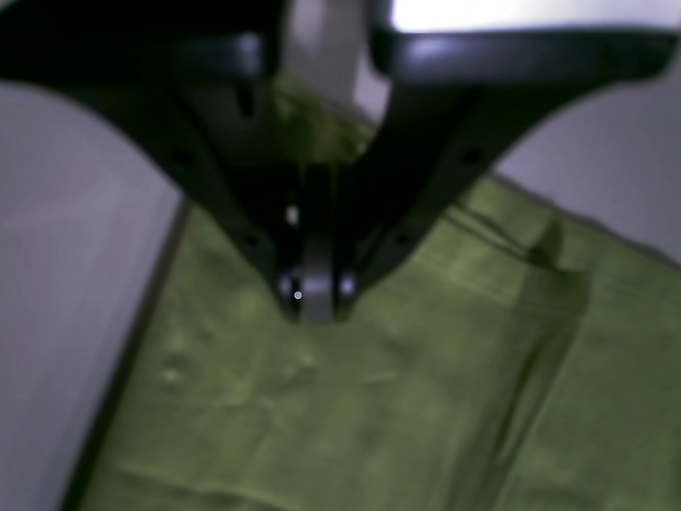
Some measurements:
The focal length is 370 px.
Q: In three-dimensional space, how far apart are the point at 631,418 and the point at 626,351?
A: 3 centimeters
Q: I'm checking: the point at 626,351 further than 30 centimeters from the camera?
A: nope
Q: Which would the camera see as farther away: the point at 89,362 or the point at 631,418?
A: the point at 631,418
Q: please estimate depth for the point at 334,98
A: 14 centimeters
Q: Can you see whether the point at 539,233 or the point at 103,360 is farther from the camera?
A: the point at 539,233
Q: the camera and the point at 493,407 more than 20 centimeters apart?
A: nope
Q: If you stretched a string from the point at 493,407 straight to the point at 539,233, how long would it be?
A: 7 centimeters
